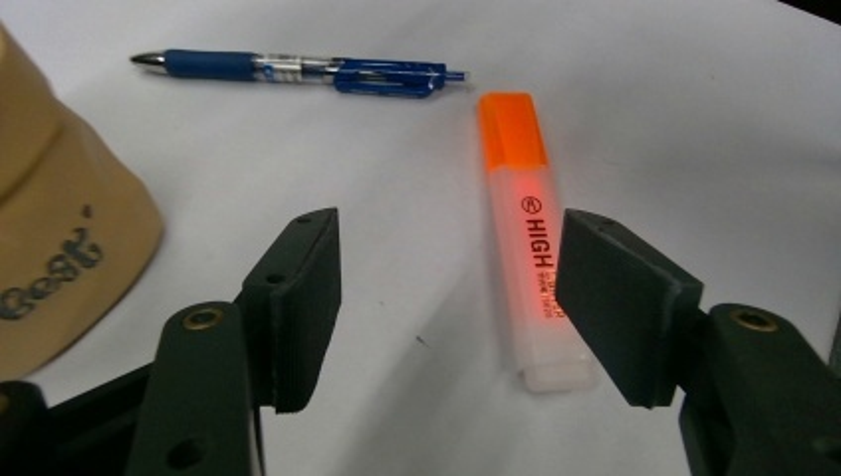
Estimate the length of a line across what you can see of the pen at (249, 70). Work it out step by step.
Actual span ~ 13.6 cm
Opposite edges: (137, 64), (446, 81)
Apparent span = sqrt((446 - 137)**2 + (81 - 64)**2) = 309 px
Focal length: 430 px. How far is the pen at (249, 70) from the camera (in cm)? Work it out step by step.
Depth = focal length * actual span / apparent span = 430 * 13.6 / 309 = 18.9 cm
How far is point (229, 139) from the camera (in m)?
0.178
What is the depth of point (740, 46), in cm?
22.9
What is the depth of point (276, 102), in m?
0.189
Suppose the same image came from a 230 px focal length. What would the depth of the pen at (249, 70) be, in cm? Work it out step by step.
Depth = focal length * actual span / apparent span = 230 * 13.6 / 309 = 10.1 cm
